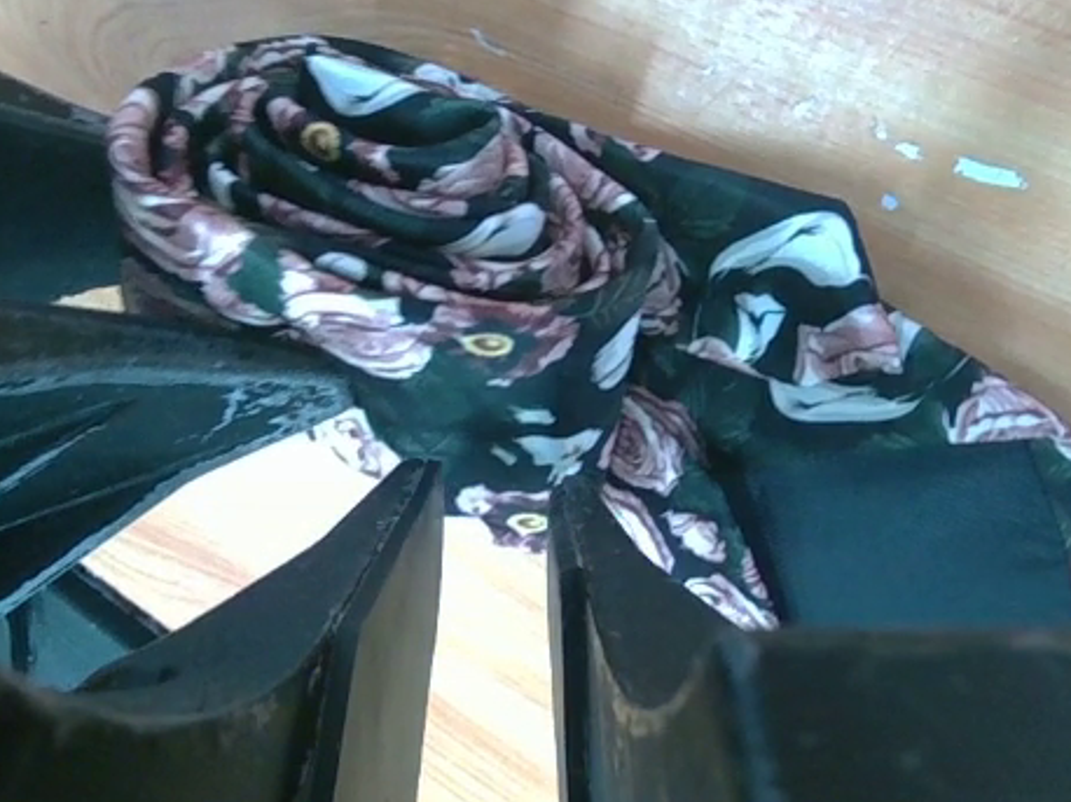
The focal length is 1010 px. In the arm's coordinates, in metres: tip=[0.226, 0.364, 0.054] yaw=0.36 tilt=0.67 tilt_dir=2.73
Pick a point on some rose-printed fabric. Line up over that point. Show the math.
Rose-printed fabric: at (592, 305)
Going straight down, the gripper lands at: (492, 482)
Gap right in the picture ≈ 0.014 m
Gap up in the picture ≈ 0.030 m
Picture right, in the arm's axes = (cos(yaw), sin(yaw)) = (cos(0.36), sin(0.36)) = (0.936, 0.352)
Picture up, in the arm's axes = (-sin(yaw), cos(yaw)) = (-0.352, 0.936)
Move = gap right * picture right + gap up * picture up = 0.014 * (0.936, 0.352) + 0.030 * (-0.352, 0.936) = (0.003, 0.033) m
Target = tip + move = (0.226, 0.364) + (0.003, 0.033) = (0.229, 0.397) m
Distance to move = sqrt(0.003^2 + 0.033^2) = 0.033 m
Already lined up (within 0.02 m)? 0.033 >= 0.02, so no
